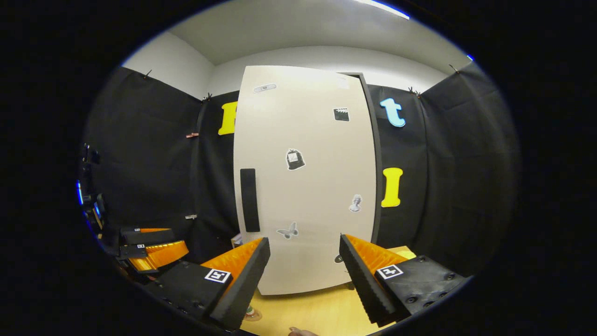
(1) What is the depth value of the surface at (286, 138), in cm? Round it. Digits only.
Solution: 29
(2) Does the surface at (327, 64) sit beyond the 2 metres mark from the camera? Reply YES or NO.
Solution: NO
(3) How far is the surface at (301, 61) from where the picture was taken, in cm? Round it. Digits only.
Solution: 100
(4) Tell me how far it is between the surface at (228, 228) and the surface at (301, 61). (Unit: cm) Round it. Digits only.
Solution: 165
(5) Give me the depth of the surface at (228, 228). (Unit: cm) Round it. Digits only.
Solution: 87
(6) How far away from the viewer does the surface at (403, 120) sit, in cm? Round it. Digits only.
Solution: 83
